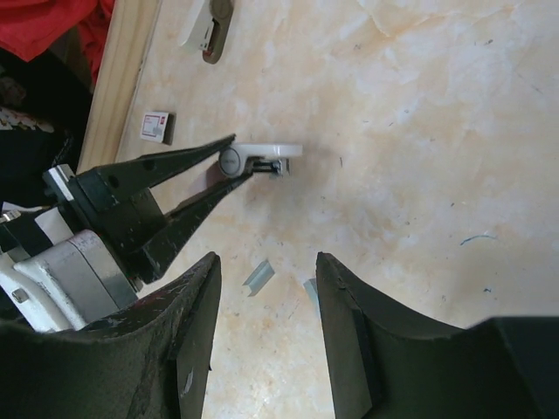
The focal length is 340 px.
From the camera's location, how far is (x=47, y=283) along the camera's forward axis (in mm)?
120

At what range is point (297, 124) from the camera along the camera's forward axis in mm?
282

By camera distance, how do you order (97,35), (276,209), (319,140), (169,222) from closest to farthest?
(169,222) → (319,140) → (276,209) → (97,35)

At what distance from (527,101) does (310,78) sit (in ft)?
0.504

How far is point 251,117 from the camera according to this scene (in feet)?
1.065

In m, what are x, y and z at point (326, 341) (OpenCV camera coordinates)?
(0.017, 0.047, 0.123)

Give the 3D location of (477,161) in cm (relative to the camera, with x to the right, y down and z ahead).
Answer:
(10.9, -2.8, 18.7)

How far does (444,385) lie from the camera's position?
0.047 metres

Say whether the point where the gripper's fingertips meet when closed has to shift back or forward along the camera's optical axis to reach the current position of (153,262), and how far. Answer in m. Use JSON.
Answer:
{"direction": "forward", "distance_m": 0.036}

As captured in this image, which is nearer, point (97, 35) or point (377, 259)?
point (377, 259)

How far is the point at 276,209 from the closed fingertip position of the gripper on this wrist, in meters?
0.147

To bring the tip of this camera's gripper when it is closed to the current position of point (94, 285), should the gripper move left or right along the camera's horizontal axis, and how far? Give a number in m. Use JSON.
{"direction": "left", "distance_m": 0.067}

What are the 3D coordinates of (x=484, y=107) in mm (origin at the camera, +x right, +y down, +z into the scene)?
(112, -57, 186)

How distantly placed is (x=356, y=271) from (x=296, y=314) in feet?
0.222

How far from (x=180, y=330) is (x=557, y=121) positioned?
19.2cm

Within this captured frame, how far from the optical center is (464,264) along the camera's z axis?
0.621 ft

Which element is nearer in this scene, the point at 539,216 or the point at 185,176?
the point at 539,216

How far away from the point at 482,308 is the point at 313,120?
0.570ft

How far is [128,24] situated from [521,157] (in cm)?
49.3

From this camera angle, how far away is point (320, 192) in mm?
261

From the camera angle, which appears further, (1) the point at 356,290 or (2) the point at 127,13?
(2) the point at 127,13

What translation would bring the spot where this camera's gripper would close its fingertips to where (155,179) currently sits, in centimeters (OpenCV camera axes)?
(-7.2, -4.0, 6.0)

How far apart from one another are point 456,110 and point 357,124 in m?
0.066

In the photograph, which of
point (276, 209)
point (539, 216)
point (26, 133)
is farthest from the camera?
point (26, 133)

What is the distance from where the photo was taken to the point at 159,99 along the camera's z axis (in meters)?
0.460

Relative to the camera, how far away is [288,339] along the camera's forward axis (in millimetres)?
277

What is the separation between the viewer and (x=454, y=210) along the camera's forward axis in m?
0.194
